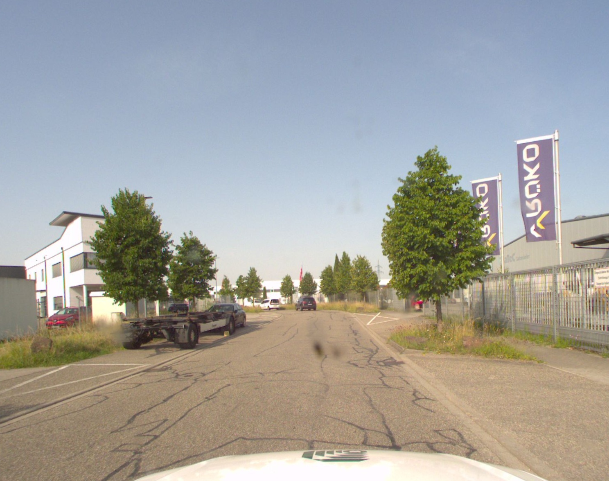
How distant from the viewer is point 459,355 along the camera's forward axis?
29.7 ft

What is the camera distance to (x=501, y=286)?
14.1 meters

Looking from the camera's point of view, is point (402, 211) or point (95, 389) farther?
point (402, 211)

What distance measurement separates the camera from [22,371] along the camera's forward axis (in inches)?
397

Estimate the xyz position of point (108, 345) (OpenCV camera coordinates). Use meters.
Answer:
(-6.87, 3.69, 14.03)

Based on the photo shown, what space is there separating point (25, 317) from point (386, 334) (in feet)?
60.4

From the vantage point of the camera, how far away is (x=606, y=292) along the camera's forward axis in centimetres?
848

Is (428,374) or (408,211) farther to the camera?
(408,211)

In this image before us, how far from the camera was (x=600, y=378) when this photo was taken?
597 centimetres

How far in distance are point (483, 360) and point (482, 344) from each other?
90 cm

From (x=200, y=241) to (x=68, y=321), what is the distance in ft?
32.3

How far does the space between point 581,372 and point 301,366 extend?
18.5ft

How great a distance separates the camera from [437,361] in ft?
28.5

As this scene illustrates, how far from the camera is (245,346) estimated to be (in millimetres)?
14061

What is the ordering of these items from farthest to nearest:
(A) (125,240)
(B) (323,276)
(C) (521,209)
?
(B) (323,276), (A) (125,240), (C) (521,209)

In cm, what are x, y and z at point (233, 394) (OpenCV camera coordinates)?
(-123, 265, 673)

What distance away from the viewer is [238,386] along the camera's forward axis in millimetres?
7184

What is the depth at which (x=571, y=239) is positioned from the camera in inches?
1687

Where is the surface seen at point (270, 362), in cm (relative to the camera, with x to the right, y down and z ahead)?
(-86, 307, 989)

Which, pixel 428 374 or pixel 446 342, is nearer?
pixel 428 374

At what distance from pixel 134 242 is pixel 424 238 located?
1174 cm

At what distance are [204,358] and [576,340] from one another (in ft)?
33.4

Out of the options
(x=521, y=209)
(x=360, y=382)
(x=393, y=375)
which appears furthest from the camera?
(x=521, y=209)
